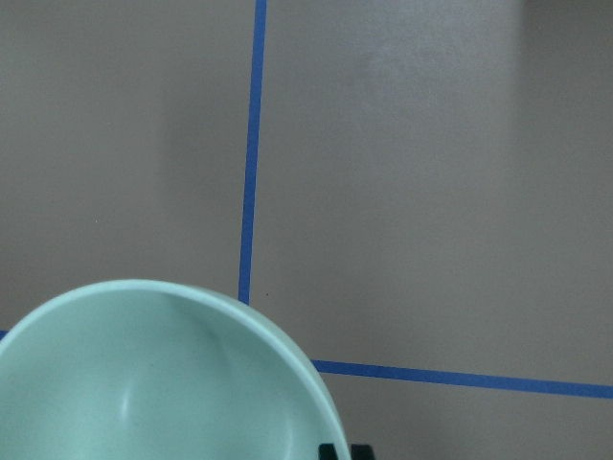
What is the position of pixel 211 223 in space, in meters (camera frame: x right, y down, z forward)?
(-0.084, -0.004, 0.389)

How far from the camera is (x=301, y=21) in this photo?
1.240ft

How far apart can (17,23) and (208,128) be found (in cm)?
21.7

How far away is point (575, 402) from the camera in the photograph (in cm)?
34.5

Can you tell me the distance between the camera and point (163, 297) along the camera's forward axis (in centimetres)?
18.7

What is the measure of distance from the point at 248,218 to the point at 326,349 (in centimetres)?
13.0

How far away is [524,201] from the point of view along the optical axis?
1.153 ft

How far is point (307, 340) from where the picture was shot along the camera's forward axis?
376 mm

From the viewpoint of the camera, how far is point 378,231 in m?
0.368

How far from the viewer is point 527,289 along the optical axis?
13.81 inches

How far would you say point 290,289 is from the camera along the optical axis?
1.241 ft

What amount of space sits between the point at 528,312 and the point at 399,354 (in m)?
0.107

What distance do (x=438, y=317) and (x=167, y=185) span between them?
259 millimetres

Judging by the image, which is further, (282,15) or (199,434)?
(282,15)

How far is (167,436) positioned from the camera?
0.635 feet

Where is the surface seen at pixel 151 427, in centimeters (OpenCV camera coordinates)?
(-6.8, 8.7, 19.3)

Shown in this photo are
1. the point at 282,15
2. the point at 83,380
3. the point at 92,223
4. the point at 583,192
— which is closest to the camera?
the point at 83,380

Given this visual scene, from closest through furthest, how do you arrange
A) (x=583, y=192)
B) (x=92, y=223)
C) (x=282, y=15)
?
(x=583, y=192) < (x=282, y=15) < (x=92, y=223)

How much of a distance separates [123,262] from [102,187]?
71 millimetres

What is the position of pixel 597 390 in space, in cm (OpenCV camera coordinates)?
(22.7, 12.7, 34.3)

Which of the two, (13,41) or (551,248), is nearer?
(551,248)

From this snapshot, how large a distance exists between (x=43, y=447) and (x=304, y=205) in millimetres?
249
